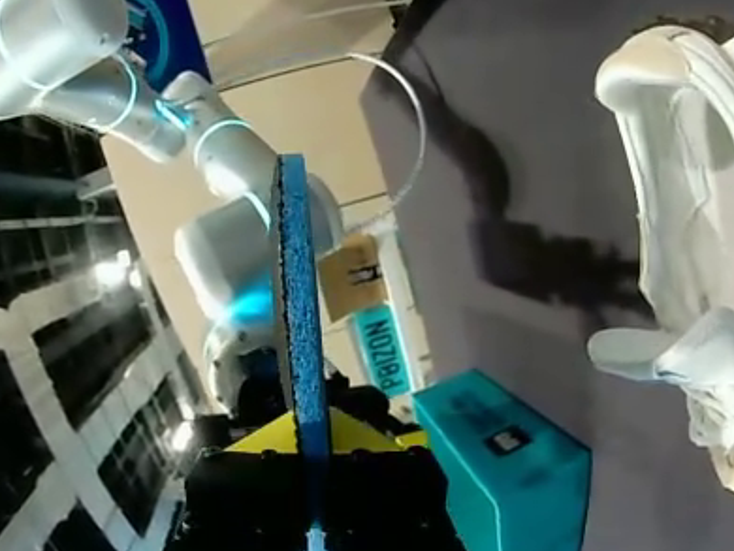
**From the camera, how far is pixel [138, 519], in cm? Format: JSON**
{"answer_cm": 510.6}

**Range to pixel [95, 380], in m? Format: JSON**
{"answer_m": 5.249}

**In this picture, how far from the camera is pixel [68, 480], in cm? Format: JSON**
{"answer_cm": 393.5}

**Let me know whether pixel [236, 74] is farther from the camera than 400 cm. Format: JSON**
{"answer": false}

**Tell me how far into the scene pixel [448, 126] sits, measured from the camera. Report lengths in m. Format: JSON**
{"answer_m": 0.562}

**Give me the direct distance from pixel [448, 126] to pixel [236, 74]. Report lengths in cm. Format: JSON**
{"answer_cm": 168.9}

